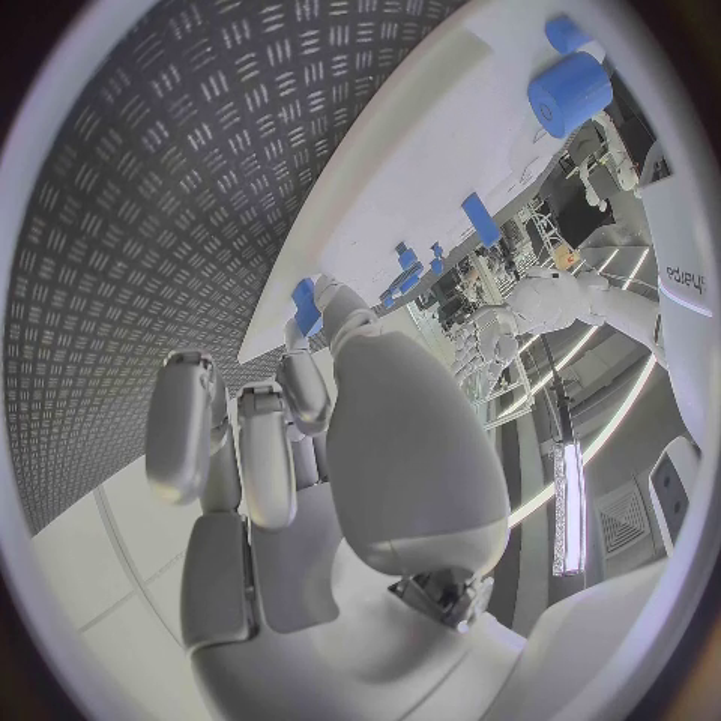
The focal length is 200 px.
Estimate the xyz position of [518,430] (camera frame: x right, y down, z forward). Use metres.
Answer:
(2.475, 0.835, 2.380)

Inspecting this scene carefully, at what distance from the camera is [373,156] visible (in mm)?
64

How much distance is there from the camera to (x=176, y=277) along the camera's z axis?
0.07 meters

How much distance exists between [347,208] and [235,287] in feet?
0.23

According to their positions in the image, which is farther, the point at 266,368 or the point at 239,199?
the point at 266,368

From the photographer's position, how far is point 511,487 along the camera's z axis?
1933 millimetres

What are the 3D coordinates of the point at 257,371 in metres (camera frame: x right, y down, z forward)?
(-0.131, 0.012, 0.261)

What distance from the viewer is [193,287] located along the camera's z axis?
0.252 ft

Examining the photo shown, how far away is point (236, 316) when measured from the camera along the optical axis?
0.12 m

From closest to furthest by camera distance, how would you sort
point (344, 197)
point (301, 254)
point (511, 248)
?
point (344, 197), point (301, 254), point (511, 248)

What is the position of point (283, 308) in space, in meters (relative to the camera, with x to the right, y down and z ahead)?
(-0.052, -0.031, 0.145)

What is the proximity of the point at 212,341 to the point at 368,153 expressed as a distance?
135 millimetres

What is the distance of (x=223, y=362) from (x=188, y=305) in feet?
0.30

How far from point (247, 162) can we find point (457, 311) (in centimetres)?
212.4

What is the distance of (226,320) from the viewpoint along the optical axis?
11.9cm

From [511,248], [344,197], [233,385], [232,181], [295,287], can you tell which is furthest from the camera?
[511,248]

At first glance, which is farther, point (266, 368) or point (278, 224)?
point (266, 368)

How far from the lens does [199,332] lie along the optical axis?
0.348 ft

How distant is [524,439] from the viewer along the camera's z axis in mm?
2201

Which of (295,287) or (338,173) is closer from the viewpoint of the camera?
(338,173)

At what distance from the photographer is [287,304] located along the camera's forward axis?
143 millimetres

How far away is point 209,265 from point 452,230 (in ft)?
0.87

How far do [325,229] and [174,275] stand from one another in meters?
0.07
